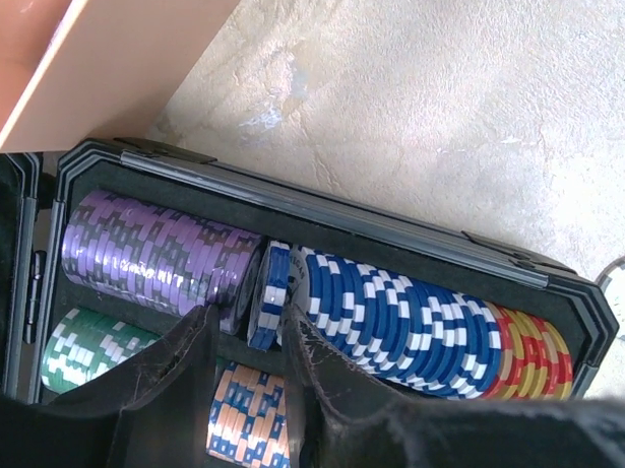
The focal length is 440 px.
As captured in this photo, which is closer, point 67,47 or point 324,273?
point 67,47

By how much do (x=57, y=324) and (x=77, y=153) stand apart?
0.07 m

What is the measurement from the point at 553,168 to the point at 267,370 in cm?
14.5

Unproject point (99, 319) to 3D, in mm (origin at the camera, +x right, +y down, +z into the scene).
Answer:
(-87, 35, 169)

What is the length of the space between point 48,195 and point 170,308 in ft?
0.23

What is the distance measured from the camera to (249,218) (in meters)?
0.16

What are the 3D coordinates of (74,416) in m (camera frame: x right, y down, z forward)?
(-0.022, 0.017, 0.038)

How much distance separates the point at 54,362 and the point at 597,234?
230 mm

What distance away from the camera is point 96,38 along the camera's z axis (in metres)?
0.13

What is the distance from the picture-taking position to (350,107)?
196 millimetres

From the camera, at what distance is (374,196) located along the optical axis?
0.20 meters

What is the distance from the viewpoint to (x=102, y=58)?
13.6 centimetres

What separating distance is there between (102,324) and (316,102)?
0.13 meters

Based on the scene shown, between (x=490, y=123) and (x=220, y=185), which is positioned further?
(x=490, y=123)

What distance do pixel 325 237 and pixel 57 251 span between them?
108mm

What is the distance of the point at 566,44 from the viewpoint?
0.600 feet

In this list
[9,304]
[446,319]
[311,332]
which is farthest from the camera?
[9,304]

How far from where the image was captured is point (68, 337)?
0.531 feet

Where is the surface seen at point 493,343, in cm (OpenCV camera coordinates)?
(5.8, 3.6, 14.7)

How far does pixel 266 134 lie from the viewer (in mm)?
202

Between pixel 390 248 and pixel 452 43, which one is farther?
pixel 452 43

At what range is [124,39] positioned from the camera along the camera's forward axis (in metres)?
0.14

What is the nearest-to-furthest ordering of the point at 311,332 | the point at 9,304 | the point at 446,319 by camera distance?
1. the point at 311,332
2. the point at 446,319
3. the point at 9,304
